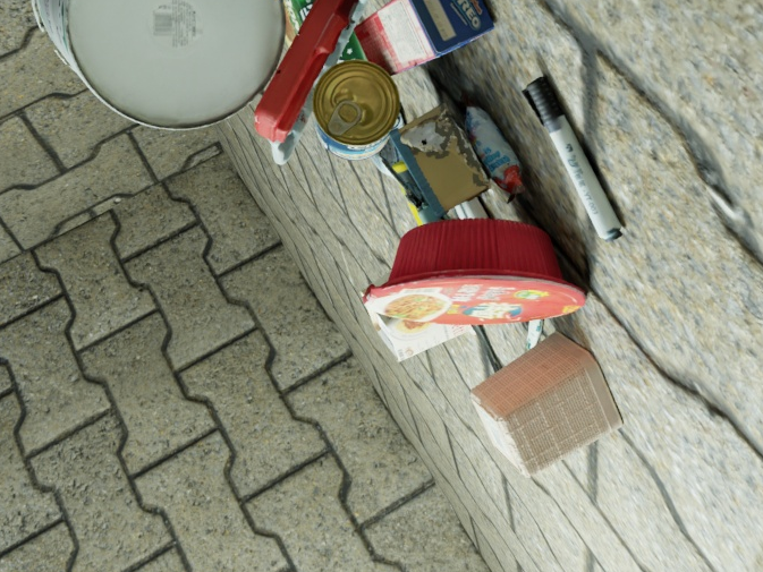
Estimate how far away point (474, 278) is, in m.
0.885
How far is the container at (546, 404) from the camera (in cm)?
101.7
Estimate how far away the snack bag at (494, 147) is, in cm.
89.6
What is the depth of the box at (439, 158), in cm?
94.0
